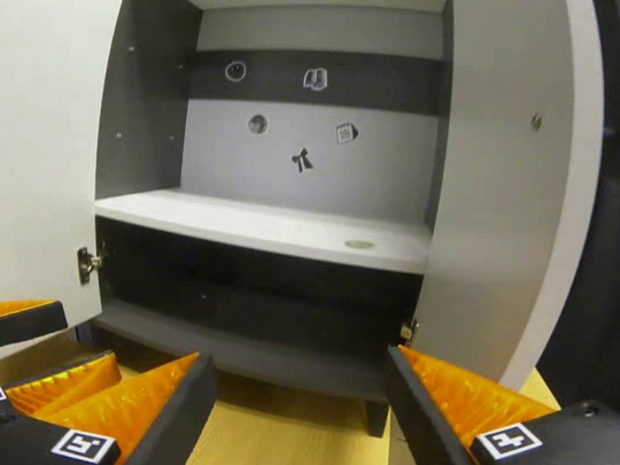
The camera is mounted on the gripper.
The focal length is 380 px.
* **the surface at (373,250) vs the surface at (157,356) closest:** surface at (373,250)
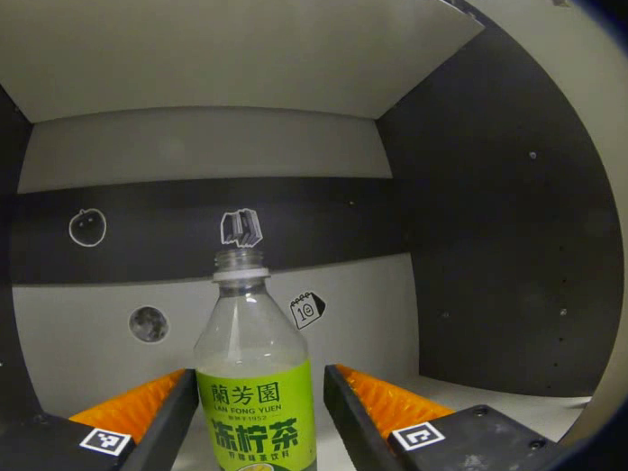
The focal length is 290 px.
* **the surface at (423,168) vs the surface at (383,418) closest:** surface at (383,418)
